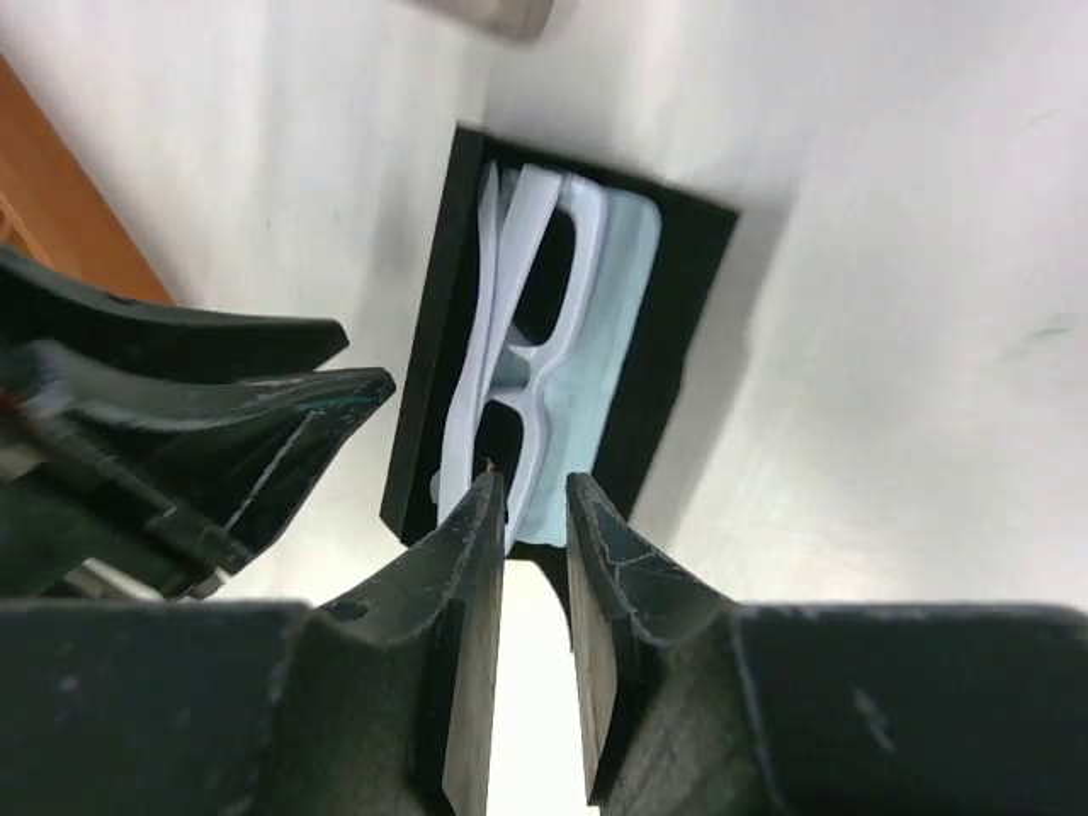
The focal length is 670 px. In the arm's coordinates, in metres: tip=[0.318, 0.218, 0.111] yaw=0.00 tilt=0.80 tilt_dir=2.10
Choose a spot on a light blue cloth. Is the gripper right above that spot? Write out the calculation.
Light blue cloth: at (580, 390)
Where the gripper would land: (665, 403)
Gap right in the image ≈ -0.032 m
Gap up in the image ≈ 0.002 m
Image right, in the arm's axes = (cos(yaw), sin(yaw)) = (cos(0.00), sin(0.00)) = (1.000, 0.000)
Image up, in the arm's axes = (-sin(yaw), cos(yaw)) = (0.000, 1.000)
Move = gap right · image right + gap up · image up = -0.032 · (1.000, 0.000) + 0.002 · (0.000, 1.000) = (-0.032, 0.002) m
Target = tip + move = (0.318, 0.218) + (-0.032, 0.002) = (0.286, 0.220) m
Length of the move = √((-0.032)² + 0.002²) = 0.032 m
Lined up (within 0.02 m)? 0.032 ≥ 0.02, so no
